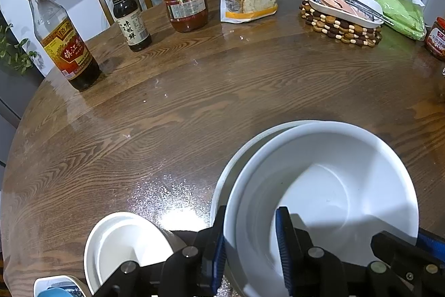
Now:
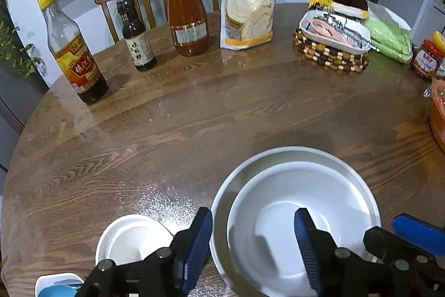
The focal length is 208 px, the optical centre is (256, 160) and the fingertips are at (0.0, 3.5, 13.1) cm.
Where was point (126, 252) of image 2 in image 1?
[119, 252]
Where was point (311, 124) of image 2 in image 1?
[324, 100]
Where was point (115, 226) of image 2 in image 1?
[103, 224]
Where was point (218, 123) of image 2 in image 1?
[219, 101]
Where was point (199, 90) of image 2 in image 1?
[198, 67]
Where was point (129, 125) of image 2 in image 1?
[122, 109]
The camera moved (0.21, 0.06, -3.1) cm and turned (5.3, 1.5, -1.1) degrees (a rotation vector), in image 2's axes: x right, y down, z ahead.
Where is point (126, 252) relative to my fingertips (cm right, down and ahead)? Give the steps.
Same point in image 1: (119, 252)
Lens distortion: too large to triangulate
Estimated depth ≈ 15.4 cm
Right of the camera ≈ -12.2 cm
Down from the camera ≈ 8.7 cm
Offset = (right, down, depth) - fingertips = (-12.2, 8.7, 15.4) - (0.0, 3.5, 13.1) = (-12.2, 5.2, 2.3) cm
Would closing now pinch that exact spot? no
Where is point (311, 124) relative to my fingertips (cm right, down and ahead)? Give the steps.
Same point in image 1: (324, 100)
Lens distortion: small
Without the rotation = (324, 100) rotated by (-5.3, -1.5, 1.1) degrees = (318, 122)
Disparity in x = 318 - 311 = 7 px, too small to triangulate
Estimated depth ≈ 26.9 cm
Right of the camera ≈ 7.5 cm
Down from the camera ≈ -4.8 cm
Offset = (right, down, depth) - fingertips = (7.5, -4.8, 26.9) - (0.0, 3.5, 13.1) = (7.5, -8.3, 13.8) cm
Would closing now pinch that exact spot? no
